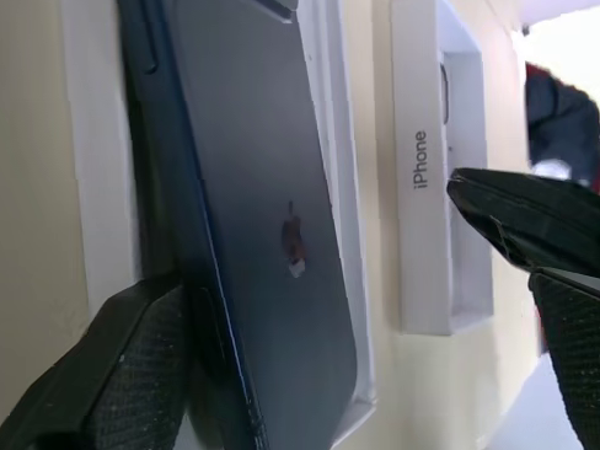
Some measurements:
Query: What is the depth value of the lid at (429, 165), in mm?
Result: 251 mm
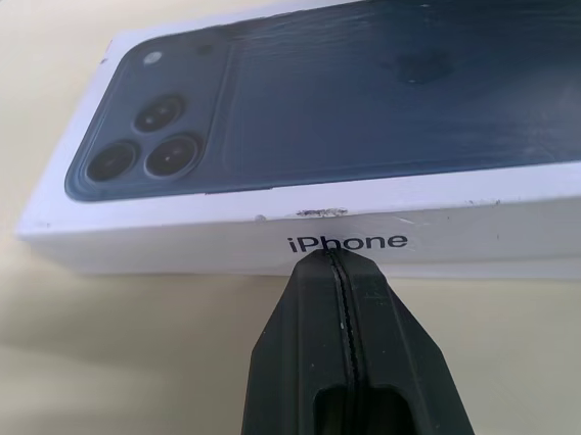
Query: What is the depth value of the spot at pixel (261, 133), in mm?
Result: 105 mm
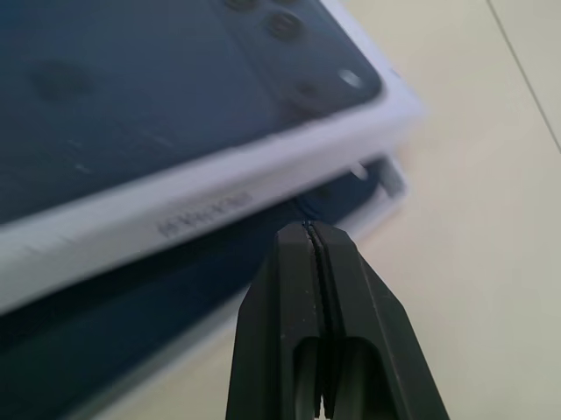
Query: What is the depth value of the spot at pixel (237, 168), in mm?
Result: 93 mm
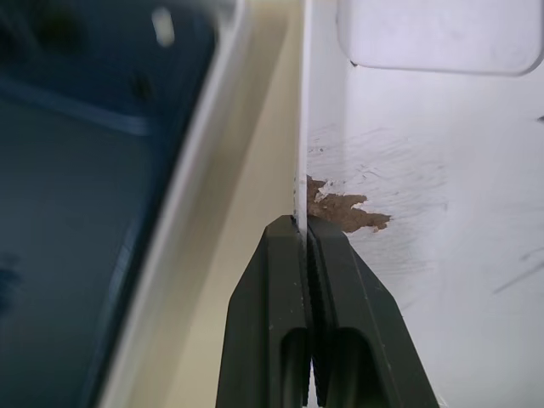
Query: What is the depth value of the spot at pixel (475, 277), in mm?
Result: 114 mm
